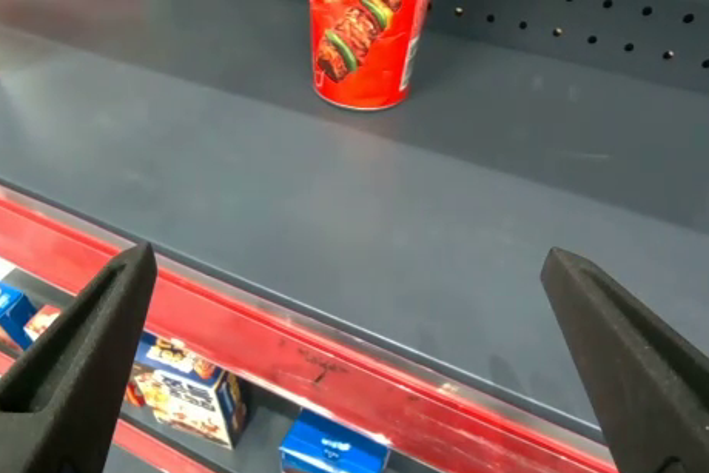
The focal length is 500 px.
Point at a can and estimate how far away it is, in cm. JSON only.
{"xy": [366, 30], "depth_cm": 28.9}
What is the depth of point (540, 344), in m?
0.22
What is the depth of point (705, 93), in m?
0.34
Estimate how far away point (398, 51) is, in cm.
30.2
